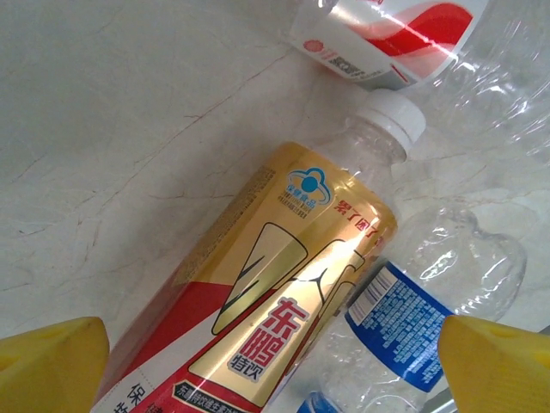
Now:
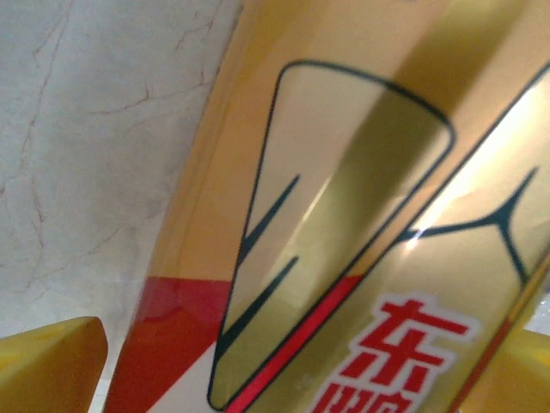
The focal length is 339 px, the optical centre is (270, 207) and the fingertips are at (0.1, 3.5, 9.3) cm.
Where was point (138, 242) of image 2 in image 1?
[145, 271]
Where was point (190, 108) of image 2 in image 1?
[201, 206]
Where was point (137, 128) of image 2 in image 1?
[170, 209]
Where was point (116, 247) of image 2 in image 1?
[130, 271]
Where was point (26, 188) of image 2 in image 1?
[94, 224]
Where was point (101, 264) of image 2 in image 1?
[116, 280]
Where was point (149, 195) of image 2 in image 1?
[162, 245]
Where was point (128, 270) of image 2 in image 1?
[131, 287]
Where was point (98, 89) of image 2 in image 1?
[159, 186]
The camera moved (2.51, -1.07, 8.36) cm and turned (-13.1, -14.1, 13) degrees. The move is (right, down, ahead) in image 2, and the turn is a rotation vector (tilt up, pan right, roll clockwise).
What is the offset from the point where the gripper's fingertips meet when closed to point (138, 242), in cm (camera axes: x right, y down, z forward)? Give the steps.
Same point in image 1: (145, 271)
Lens distortion: small
Without the rotation = (145, 271) rotated by (13.1, 14.1, -13) degrees = (242, 207)
Shift in x = 242 − 138 = 104 px
Pixels from centre = 242 − 270 = -28 px
Depth = (focal length × move right − pixels from centre × move ahead) ÷ shift = (339 × 2.51 − (-28) × 8.36) ÷ 104 = (850.89 − (-234.08)) ÷ 104 = 1084.97 ÷ 104 = 10.4 cm
Right of the camera = (x − centre x) × depth ÷ focal length = (138 − 270) × 10.4 ÷ 339 = -4.0 cm
Down from the camera = (y − centre y) × depth ÷ focal length = (242 − 207) × 10.4 ÷ 339 = 1.1 cm
Offset = (right, down, depth) − fingertips = (-4.0, 1.1, 10.4) − (0.1, 3.5, 9.3) = (-4.1, -2.4, 1.1) cm
Would closing now pinch that exact spot? no
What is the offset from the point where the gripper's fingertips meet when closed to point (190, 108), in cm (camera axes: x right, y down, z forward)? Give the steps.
Same point in image 1: (201, 206)
Lens distortion: small
Without the rotation = (201, 206) rotated by (13.1, 14.1, -13) degrees = (277, 134)
Shift in x = 277 − 190 = 87 px
Pixels from centre = 277 − 270 = 7 px
Depth = (focal length × move right − pixels from centre × move ahead) ÷ shift = (339 × 2.51 − 7 × 8.36) ÷ 87 = (850.89 − 58.52) ÷ 87 = 792.37 ÷ 87 = 9.1 cm
Right of the camera = (x − centre x) × depth ÷ focal length = (190 − 270) × 9.1 ÷ 339 = -2.1 cm
Down from the camera = (y − centre y) × depth ÷ focal length = (108 − 207) × 9.1 ÷ 339 = -2.7 cm
Offset = (right, down, depth) − fingertips = (-2.1, -2.7, 9.1) − (0.1, 3.5, 9.3) = (-2.2, -6.2, -0.2) cm
Would closing now pinch that exact spot? no
